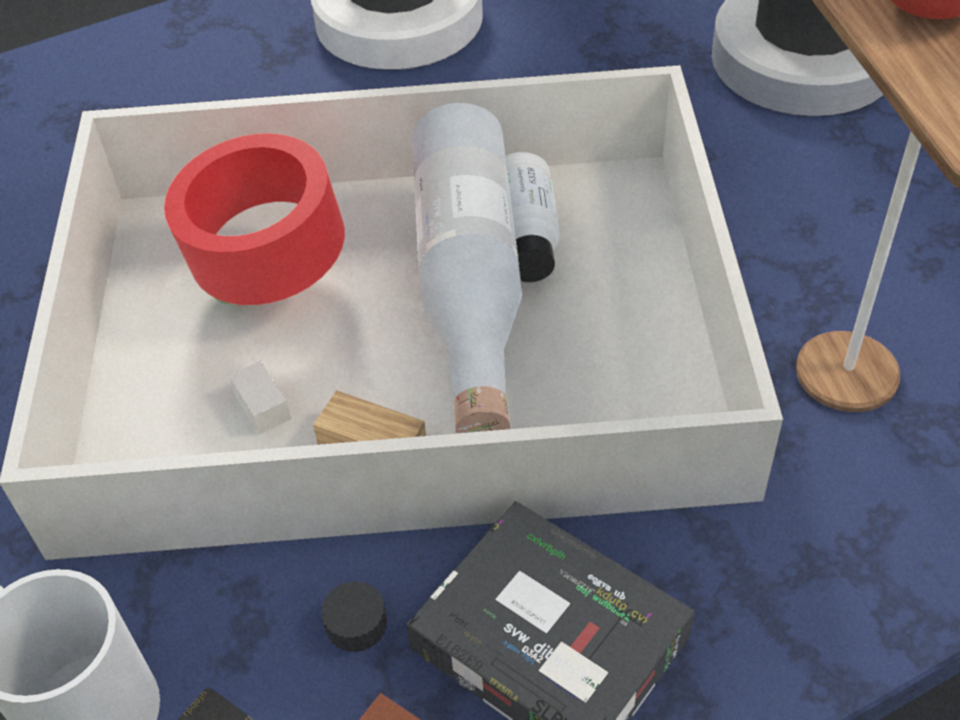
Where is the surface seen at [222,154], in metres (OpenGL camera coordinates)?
(-0.161, 0.128, -0.761)

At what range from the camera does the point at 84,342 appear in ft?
2.470

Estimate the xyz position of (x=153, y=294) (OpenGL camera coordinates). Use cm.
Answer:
(-21.4, 4.3, -80.2)

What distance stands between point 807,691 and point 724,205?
355 mm

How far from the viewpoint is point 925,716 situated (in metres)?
1.349

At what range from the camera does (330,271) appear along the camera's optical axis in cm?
80.9

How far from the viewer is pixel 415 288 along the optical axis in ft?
2.610

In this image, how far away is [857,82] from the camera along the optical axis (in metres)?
0.873

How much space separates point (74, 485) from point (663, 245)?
0.403 metres

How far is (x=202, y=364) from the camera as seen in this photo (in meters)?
0.761

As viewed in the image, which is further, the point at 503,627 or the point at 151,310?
the point at 151,310

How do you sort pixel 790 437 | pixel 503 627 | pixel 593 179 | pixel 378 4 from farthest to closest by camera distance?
pixel 378 4 → pixel 593 179 → pixel 790 437 → pixel 503 627

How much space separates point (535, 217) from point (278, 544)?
262 mm

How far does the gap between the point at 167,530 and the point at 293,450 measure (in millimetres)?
95

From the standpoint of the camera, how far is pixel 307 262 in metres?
0.734

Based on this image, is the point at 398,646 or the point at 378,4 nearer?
the point at 398,646

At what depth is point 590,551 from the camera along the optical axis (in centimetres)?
63.3
